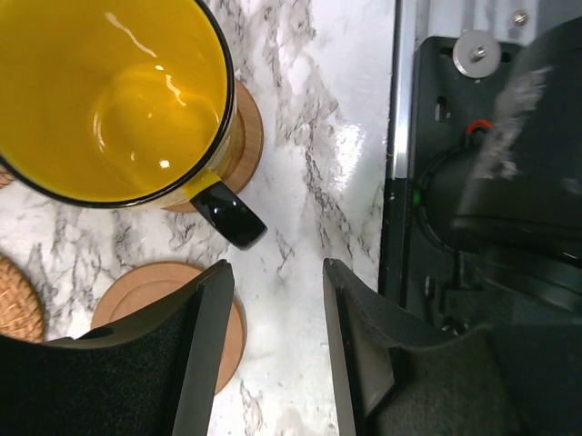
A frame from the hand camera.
### Which one's nearer, the spot at pixel (511, 209) or the spot at pixel (438, 87)? Answer in a sentence.
Comparing how far the spot at pixel (511, 209) and the spot at pixel (438, 87) are from the camera, the nearer is the spot at pixel (511, 209).

### What's the range from the camera to the spot at pixel (258, 310)? No need to be exact. Answer in a sentence.
Seen from the camera, the spot at pixel (258, 310) lies at a depth of 0.22 m.

### How far does the camera sit from the spot at pixel (195, 352)? No need to be exact. Answer in a sentence.
Looking through the camera, the spot at pixel (195, 352) is about 0.10 m away.

### Find the depth of the spot at pixel (15, 239). No need to be exact. Answer in a sentence.
The depth of the spot at pixel (15, 239) is 0.21 m.

### Range to the spot at pixel (404, 172)? No need to be exact. Answer in a sentence.
Seen from the camera, the spot at pixel (404, 172) lies at a depth of 0.22 m.

### What's the distance from my viewpoint to the spot at pixel (261, 287)? No need to be exact. Answer in a sentence.
The spot at pixel (261, 287) sits 0.22 m from the camera.

